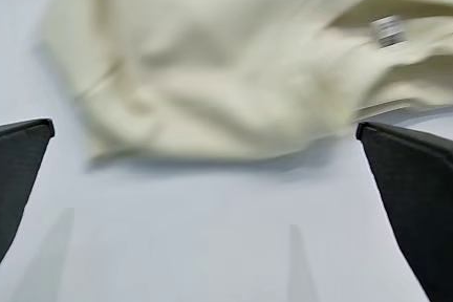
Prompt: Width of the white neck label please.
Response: It measures about 1.8 cm.

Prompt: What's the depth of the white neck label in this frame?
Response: I'd estimate 16.6 cm.

